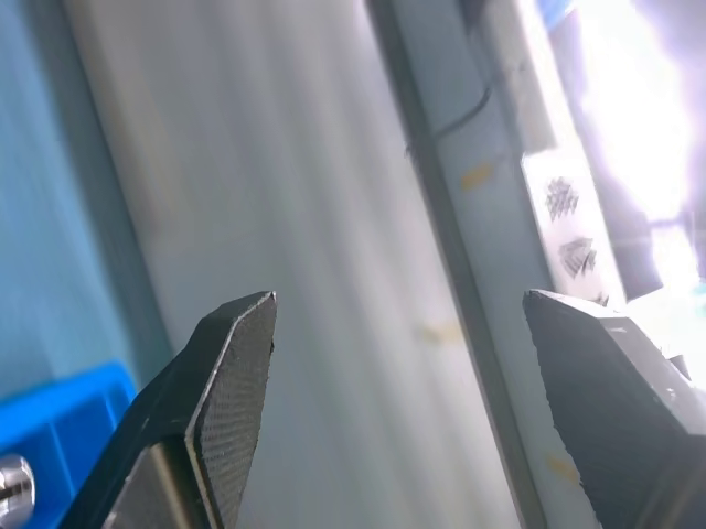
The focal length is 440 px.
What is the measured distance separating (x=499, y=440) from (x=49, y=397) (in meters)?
0.625

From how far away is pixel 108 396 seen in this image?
0.923 feet

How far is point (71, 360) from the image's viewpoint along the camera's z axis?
13.85 inches

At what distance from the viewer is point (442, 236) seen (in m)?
0.644

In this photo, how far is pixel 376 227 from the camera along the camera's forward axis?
637mm

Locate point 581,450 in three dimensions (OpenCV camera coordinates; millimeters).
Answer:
(42, 34, 80)

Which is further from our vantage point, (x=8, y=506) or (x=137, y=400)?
(x=8, y=506)

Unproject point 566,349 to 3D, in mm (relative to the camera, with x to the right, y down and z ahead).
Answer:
(43, 16, 87)

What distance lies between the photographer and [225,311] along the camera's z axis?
0.084m

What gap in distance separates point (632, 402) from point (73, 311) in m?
0.435

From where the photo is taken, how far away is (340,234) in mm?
634

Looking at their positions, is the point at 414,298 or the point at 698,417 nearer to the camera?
the point at 698,417

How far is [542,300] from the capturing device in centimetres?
10.0

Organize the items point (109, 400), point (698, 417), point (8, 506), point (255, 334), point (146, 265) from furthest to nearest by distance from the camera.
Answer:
point (146, 265), point (109, 400), point (8, 506), point (255, 334), point (698, 417)

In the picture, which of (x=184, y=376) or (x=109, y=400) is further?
(x=109, y=400)

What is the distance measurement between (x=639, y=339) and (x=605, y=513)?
3.0cm

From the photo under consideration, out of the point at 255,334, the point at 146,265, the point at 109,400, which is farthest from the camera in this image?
the point at 146,265

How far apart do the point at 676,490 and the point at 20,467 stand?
268 mm

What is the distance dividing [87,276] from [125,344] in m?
0.086

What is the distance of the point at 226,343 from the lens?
73 millimetres

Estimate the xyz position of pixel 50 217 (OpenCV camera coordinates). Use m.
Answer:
(-0.285, -0.049, 0.397)

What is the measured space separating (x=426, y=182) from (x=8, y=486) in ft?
1.863

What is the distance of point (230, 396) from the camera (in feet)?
0.238
